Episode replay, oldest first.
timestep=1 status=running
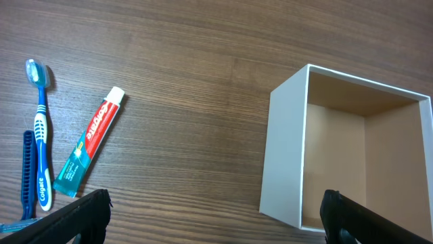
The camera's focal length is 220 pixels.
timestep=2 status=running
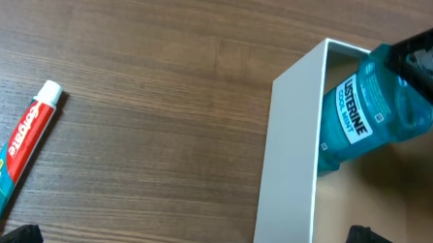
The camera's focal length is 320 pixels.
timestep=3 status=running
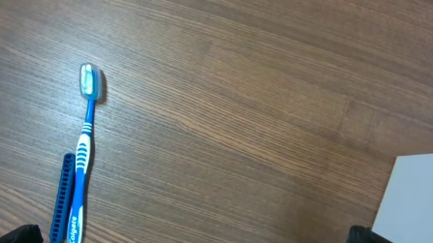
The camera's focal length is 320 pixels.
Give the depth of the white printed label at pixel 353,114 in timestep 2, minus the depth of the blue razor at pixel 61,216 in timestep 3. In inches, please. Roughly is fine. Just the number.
-2
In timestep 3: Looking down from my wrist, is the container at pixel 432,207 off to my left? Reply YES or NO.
NO
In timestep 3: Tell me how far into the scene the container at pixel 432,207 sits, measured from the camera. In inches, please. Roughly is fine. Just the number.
10
